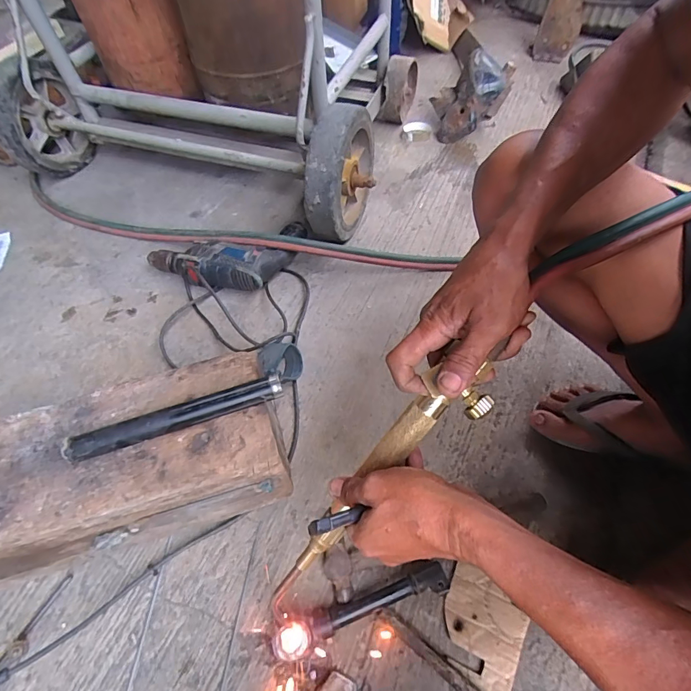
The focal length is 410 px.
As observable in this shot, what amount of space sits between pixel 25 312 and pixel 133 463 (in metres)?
0.545

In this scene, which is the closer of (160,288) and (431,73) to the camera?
(160,288)

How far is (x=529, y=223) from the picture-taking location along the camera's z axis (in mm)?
319

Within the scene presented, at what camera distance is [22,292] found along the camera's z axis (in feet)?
2.689

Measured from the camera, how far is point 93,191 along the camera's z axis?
0.967 meters

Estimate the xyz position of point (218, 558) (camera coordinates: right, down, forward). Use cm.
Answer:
(-16.4, 27.6, 53.4)

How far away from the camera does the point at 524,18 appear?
1.501m

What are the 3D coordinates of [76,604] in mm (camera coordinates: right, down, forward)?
(-337, 324, 517)

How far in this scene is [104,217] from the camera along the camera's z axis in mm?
914

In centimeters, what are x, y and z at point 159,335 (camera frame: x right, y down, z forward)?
(-33.5, -1.7, 74.2)

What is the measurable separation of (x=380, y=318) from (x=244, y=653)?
517 mm

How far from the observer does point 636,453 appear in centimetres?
54.9

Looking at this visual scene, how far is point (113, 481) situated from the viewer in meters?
0.433

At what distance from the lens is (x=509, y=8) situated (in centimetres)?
152.2

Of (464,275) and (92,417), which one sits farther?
(92,417)

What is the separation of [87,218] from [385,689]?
39.91 inches

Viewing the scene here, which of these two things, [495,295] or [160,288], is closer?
[495,295]

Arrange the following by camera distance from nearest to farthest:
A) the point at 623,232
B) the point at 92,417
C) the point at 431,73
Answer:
the point at 623,232 < the point at 92,417 < the point at 431,73

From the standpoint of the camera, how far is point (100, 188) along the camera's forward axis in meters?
0.969

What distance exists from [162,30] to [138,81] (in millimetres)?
117

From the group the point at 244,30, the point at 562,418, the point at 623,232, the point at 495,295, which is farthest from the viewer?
the point at 244,30

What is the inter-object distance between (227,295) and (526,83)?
1.125 metres

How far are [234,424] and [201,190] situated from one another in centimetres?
72.2
